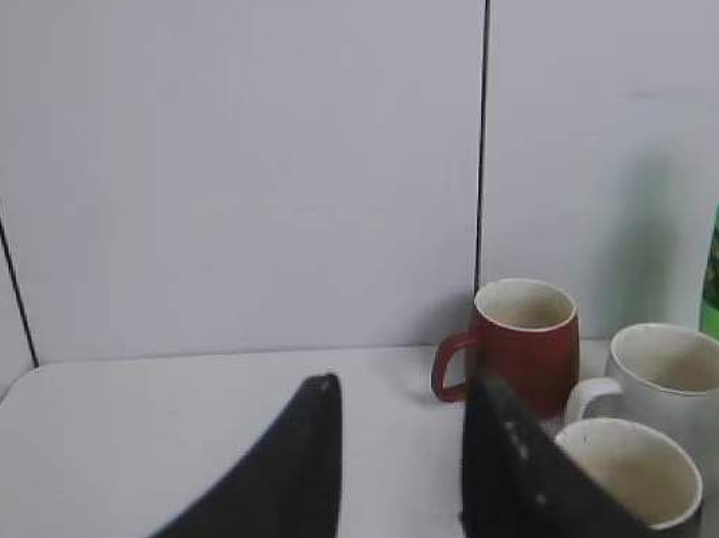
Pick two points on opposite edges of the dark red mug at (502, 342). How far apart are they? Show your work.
Physical span ≈ 9.9 cm
Edge pixels: (452, 334), (578, 355)
Span in pixels = sqrt((578 - 452)^2 + (355 - 334)^2) = 128 px
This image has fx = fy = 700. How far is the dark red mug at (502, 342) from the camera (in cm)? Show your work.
Distance = focal length * physical span / span in pixels = 700 * 9.9 / 128 = 54.1 cm
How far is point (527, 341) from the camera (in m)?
0.52
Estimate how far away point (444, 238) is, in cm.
61.5
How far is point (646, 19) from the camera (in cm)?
54.8
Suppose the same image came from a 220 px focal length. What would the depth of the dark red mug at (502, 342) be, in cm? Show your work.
Distance = focal length * physical span / span in pixels = 220 * 9.9 / 128 = 17.0 cm
